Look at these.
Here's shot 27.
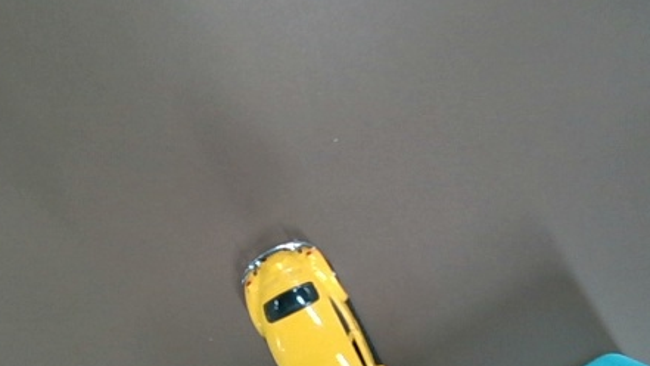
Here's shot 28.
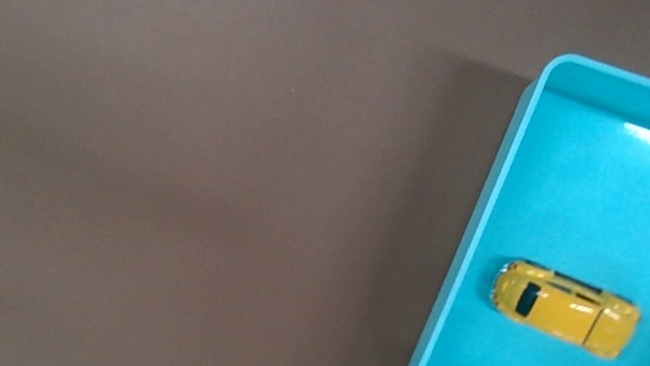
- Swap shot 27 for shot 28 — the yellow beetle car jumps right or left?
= right
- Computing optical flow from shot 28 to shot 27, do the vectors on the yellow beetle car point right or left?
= left
